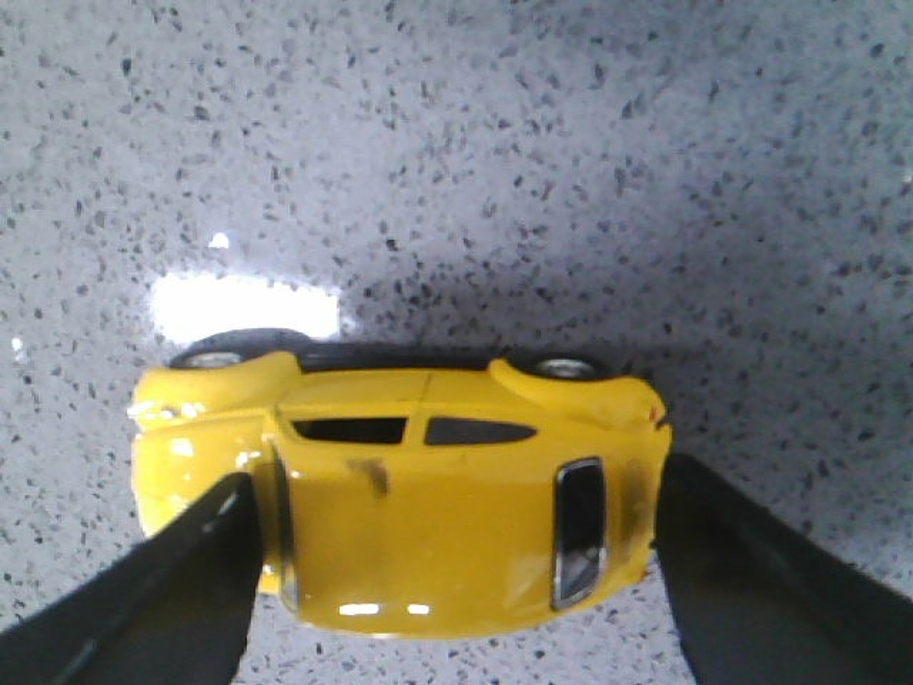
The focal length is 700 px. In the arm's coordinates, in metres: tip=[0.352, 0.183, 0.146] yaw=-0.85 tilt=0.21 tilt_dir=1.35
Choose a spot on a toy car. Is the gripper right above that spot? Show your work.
Toy car: at (448, 495)
Where the gripper would land: (470, 518)
Gap right in the picture ≈ -0.003 m
Gap up in the picture ≈ 0.006 m
Picture right, in the arm's axes = (cos(yaw), sin(yaw)) = (cos(-0.85), sin(-0.85)) = (0.660, -0.751)
Picture up, in the arm's axes = (-sin(yaw), cos(yaw)) = (0.751, 0.660)
Move = gap right × picture right + gap up × picture up = -0.003 × (0.660, -0.751) + 0.006 × (0.751, 0.660) = (0.003, 0.006) m
Goal = tip + move = (0.352, 0.183) + (0.003, 0.006) = (0.355, 0.189) m
Length of the move = √(0.003² + 0.006²) = 0.007 m
Lined up (within 0.02 m)? 0.007 < 0.02, so yes
